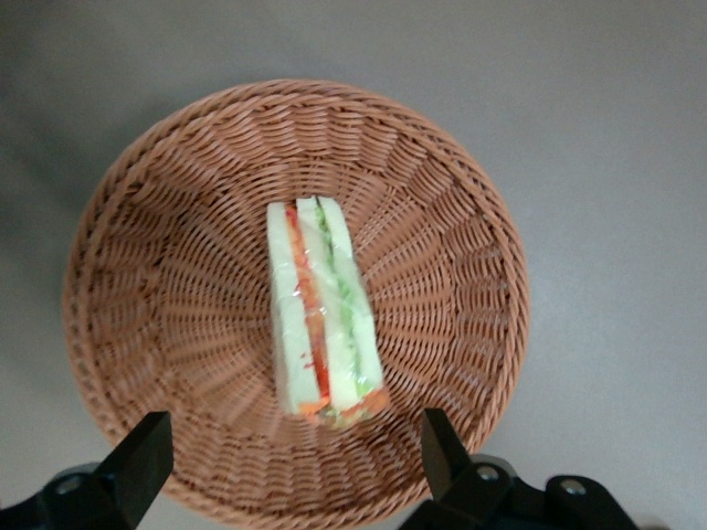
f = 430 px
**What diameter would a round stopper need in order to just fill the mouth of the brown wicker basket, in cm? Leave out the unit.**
27.3

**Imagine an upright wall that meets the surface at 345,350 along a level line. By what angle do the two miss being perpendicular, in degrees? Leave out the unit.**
50

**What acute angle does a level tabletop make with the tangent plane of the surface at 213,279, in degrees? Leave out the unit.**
3

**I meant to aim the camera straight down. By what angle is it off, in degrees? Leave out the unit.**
8

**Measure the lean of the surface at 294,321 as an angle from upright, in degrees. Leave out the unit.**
40

